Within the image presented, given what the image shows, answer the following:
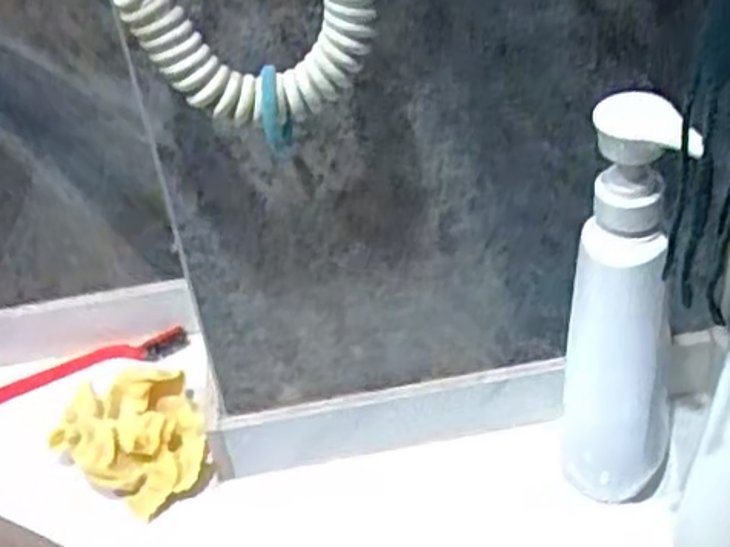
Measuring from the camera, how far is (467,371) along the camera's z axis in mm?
620

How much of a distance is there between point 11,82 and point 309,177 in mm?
235

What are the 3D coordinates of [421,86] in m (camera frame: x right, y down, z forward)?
(0.030, -0.097, 0.481)

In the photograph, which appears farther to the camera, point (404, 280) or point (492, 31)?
point (404, 280)

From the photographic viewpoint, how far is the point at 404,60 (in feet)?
1.55

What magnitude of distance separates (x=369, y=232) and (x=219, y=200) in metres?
0.09

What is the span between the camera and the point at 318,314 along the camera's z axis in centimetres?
57.1

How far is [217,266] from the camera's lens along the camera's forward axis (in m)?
0.54

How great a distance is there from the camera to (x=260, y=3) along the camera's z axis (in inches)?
17.43

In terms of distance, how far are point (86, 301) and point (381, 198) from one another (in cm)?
30.5

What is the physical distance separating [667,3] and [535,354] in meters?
0.24

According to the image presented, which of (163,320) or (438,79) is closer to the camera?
(438,79)

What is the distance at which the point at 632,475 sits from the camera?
568 millimetres

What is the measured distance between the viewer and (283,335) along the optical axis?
57.9 cm

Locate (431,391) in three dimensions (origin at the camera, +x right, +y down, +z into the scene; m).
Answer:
(0.044, 0.077, 0.610)

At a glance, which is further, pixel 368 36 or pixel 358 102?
pixel 358 102

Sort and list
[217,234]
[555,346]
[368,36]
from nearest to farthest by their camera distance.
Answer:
[368,36], [217,234], [555,346]

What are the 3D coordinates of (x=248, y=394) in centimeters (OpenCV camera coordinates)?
(-7.5, 7.8, 60.2)

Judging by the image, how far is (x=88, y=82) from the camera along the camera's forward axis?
0.63 metres

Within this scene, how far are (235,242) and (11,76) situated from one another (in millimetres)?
207

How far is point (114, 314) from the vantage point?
2.391 ft

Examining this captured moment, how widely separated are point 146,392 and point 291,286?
0.515 ft

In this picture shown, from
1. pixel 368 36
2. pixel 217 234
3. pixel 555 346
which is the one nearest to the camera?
pixel 368 36
